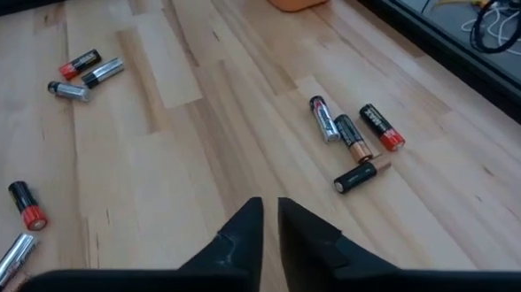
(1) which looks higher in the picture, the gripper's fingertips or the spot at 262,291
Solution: The gripper's fingertips.
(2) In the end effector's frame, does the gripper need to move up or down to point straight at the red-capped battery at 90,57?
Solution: Up.
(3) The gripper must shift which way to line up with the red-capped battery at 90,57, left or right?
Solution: Left.
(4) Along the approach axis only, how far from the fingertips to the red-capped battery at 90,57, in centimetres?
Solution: 26.4 cm.
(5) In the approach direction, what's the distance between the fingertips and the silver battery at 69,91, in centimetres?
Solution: 21.8 cm.
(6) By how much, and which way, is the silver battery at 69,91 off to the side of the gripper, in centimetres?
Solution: Left: 19.5 cm.
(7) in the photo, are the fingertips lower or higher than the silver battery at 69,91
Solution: Lower.
